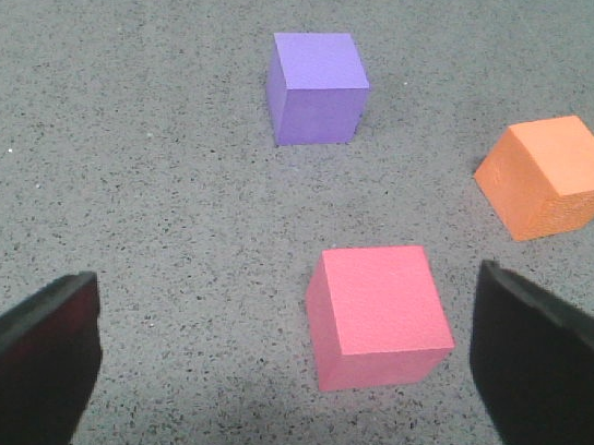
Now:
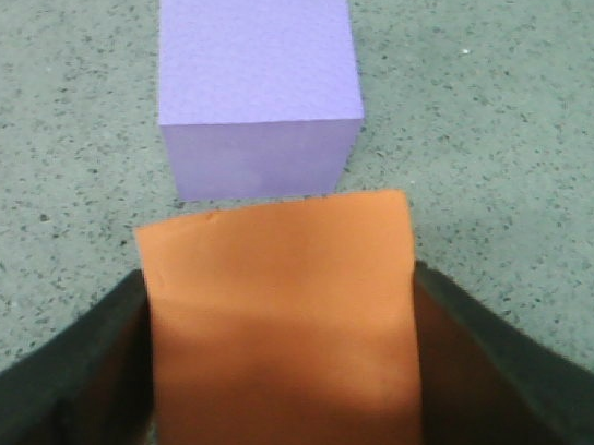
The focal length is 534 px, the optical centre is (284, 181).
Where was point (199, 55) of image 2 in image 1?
[298, 65]
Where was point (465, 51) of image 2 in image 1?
[405, 83]
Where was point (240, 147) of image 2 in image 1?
[316, 104]
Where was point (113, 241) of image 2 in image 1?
[248, 161]
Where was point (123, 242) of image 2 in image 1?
[253, 161]
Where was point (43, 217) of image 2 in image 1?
[212, 151]
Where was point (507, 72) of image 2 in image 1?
[427, 92]
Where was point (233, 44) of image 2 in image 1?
[311, 61]
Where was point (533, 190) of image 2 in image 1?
[445, 141]
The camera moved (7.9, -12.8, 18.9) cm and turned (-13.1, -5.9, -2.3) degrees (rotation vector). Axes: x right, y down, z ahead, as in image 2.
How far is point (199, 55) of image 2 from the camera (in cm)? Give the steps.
Same point in image 1: (298, 65)
Lens distortion: small
With the camera's turn undone = (298, 65) rotated by (13.1, 5.9, 2.3) degrees = (365, -72)
Disparity in x = 365 - 199 = 166 px
Pixels from centre = 365 - 284 = 81 px
Depth = (focal length × move right - pixels from centre × move ahead) / disparity = (534 × 7.9 - 81 × 18.9) / 166 = (4218.6 - 1530.9) / 166 = 2687.7 / 166 = 16.2 cm
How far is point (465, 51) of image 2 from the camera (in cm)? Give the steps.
Same point in image 1: (405, 83)
Lens distortion: small
With the camera's turn undone = (405, 83) rotated by (13.1, 5.9, 2.3) degrees = (483, -50)
Disparity in y = -50 - 51 = -101 px
Pixels from centre = -50 - 181 = -231 px
Depth = (focal length × move down - pixels from centre × move ahead) / disparity = (534 × (-12.8) - (-231) × 18.9) / (-101) = (-6835.2 - (-4365.9)) / (-101) = -2469.3 / (-101) = 24.4 cm
